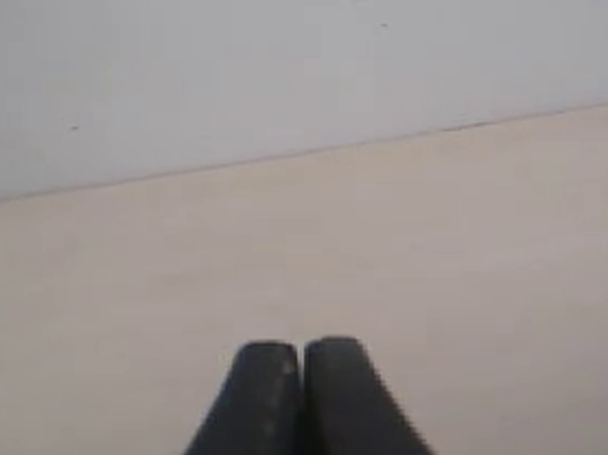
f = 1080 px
Is distance camera to the surface at (313, 215) smaller than 1000 mm? Reply YES or NO. YES
Which of these is closer to the viewer: the surface at (600, 158) or the surface at (598, 287)? Should be the surface at (598, 287).
How far is it from the surface at (42, 97) over to the surface at (600, 158)? The distance is about 355 mm.
How far into the scene is the surface at (287, 158), counting from the camera? 721 mm, roughly.
What's the 3D distance the surface at (598, 287) to the surface at (287, 158)? Estimated: 250 mm.
What's the z-distance of the surface at (162, 239) from the camera? Somewhere near 638 mm.
